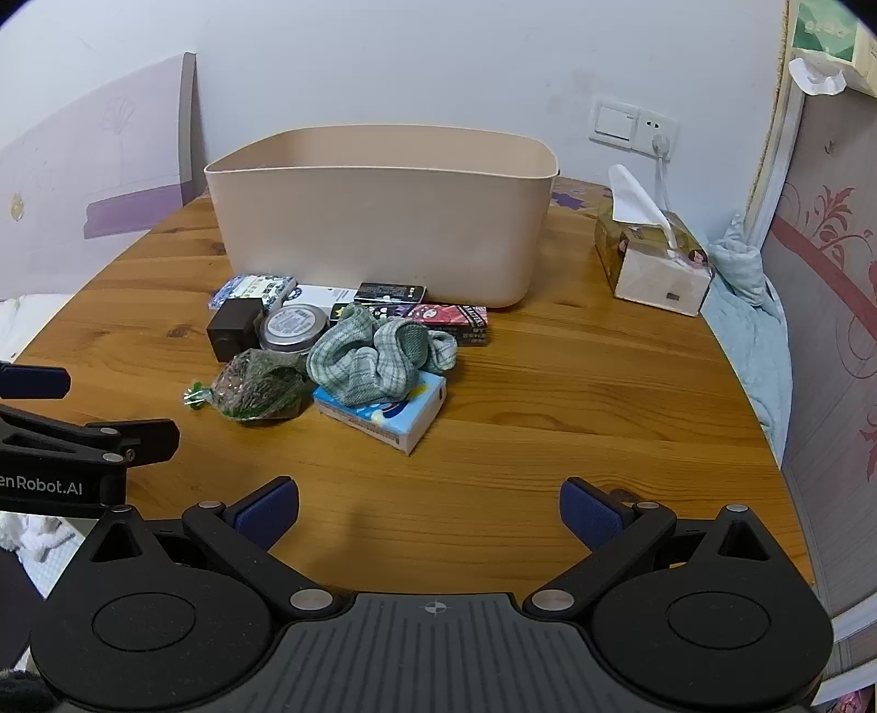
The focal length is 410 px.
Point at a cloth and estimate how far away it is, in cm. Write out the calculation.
Location: (366, 360)
Edge pixels: (368, 403), (394, 318)
Apparent size = sqrt((394 - 368)^2 + (403 - 318)^2) = 89 px
Physical size ≈ 4.8 cm
Distance from the camera = focal length * physical size / apparent size = 410 * 4.8 / 89 = 22.1 cm
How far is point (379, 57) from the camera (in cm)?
55.4
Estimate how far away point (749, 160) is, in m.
0.558
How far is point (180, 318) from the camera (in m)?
0.320
